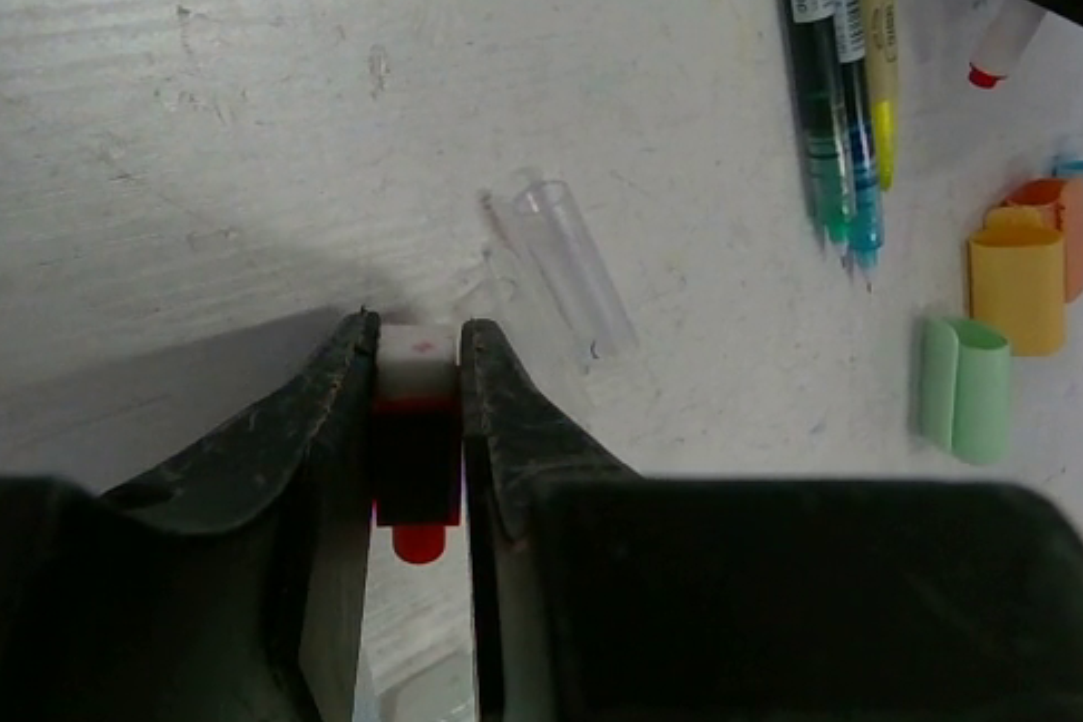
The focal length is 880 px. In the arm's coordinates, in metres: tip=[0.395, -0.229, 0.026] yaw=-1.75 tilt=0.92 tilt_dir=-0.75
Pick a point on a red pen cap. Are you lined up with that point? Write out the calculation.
Red pen cap: at (415, 433)
Going straight down, the gripper lands at: (394, 327)
Offset right in the image: about -0.014 m (measured in the arm's xy plane; from this camera angle, the point appears right of the landing spot)
Offset up in the image: about -0.008 m
Image right, in the arm's axes = (cos(yaw), sin(yaw)) = (cos(-1.75), sin(-1.75)) = (-0.178, -0.984)
Image up, in the arm's axes = (-sin(yaw), cos(yaw)) = (0.984, -0.178)
Move = offset right * image right + offset up * image up = -0.014 * (-0.178, -0.984) + (-0.008) * (0.984, -0.178) = (-0.005, 0.015) m
Target = tip + move = (0.395, -0.229) + (-0.005, 0.015) = (0.390, -0.214) m
Distance to move = sqrt((-0.005)^2 + 0.015^2) = 0.016 m
Lined up (within 0.02 m)? 0.016 < 0.02, so yes
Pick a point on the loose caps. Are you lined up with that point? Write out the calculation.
Loose caps: at (1017, 288)
Going straight down, the gripper lands at: (394, 327)
Offset right in the image: about 0.204 m
Offset up in the image: about -0.014 m (measured in the arm's xy plane; from this camera angle, the point appears above the landing spot)
Image right, in the arm's axes = (cos(yaw), sin(yaw)) = (cos(-1.75), sin(-1.75)) = (-0.178, -0.984)
Image up, in the arm's axes = (-sin(yaw), cos(yaw)) = (0.984, -0.178)
Move = offset right * image right + offset up * image up = 0.204 * (-0.178, -0.984) + (-0.014) * (0.984, -0.178) = (-0.050, -0.198) m
Target = tip + move = (0.395, -0.229) + (-0.050, -0.198) = (0.345, -0.427) m
Distance to move = sqrt((-0.050)^2 + (-0.198)^2) = 0.204 m
Lined up (within 0.02 m)? 0.204 >= 0.02, so no
